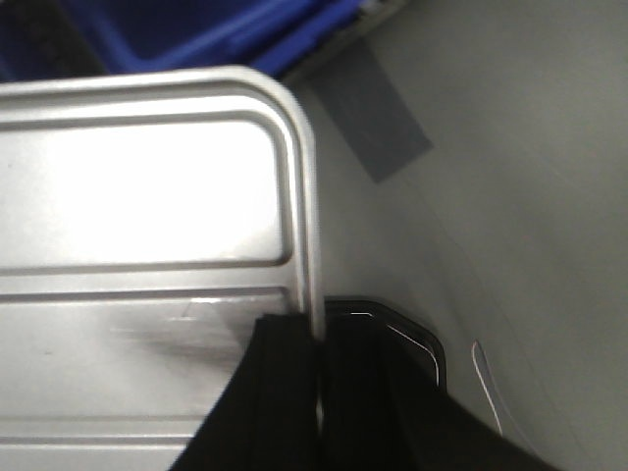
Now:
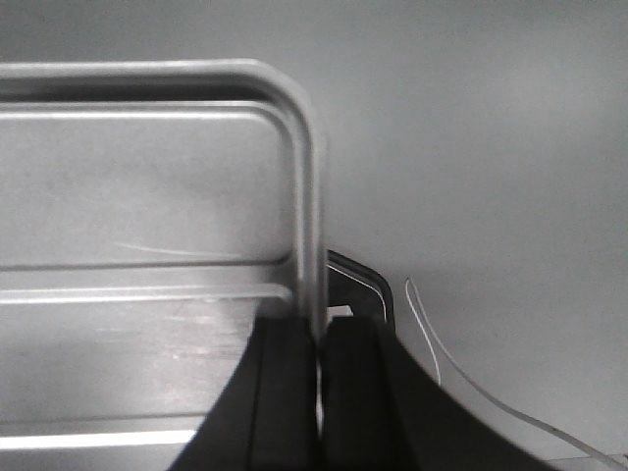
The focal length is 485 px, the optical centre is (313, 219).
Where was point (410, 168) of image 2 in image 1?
[482, 231]
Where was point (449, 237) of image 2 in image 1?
[521, 308]
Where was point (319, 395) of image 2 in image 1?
on the gripper
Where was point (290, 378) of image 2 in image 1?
on the gripper
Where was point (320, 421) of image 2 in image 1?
on the gripper
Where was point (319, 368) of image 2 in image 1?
on the gripper
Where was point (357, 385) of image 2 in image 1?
on the gripper
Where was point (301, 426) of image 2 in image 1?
on the gripper
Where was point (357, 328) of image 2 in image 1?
on the gripper
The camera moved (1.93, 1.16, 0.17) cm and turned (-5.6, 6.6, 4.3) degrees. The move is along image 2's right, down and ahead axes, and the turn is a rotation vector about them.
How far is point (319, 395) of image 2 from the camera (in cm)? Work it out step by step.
Same point in image 1: it moves with the camera, so can't triangulate
Depth by eye ≈ 9.1 cm
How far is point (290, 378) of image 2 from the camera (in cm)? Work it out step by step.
Same point in image 1: it moves with the camera, so can't triangulate
Depth by eye ≈ 9.0 cm
